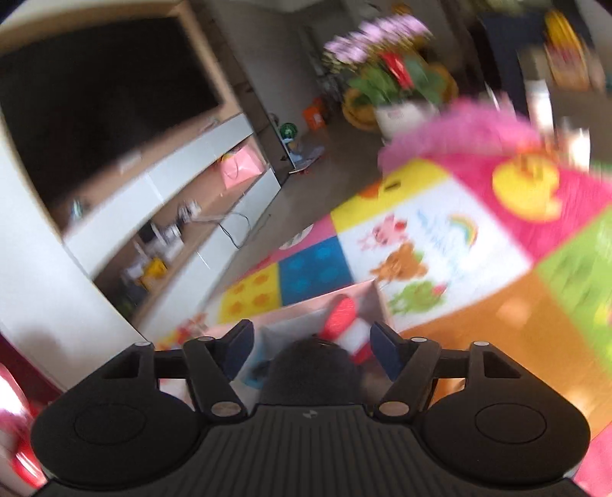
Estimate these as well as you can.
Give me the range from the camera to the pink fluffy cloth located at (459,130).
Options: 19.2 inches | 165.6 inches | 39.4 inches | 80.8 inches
19.2 inches
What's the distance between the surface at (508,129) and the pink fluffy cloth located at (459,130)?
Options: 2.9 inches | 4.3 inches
4.3 inches
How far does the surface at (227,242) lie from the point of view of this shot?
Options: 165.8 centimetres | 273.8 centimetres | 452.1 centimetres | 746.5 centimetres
165.8 centimetres
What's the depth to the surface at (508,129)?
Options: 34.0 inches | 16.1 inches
16.1 inches
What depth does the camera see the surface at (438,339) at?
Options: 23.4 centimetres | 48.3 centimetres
23.4 centimetres
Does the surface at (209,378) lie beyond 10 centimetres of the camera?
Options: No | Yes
No
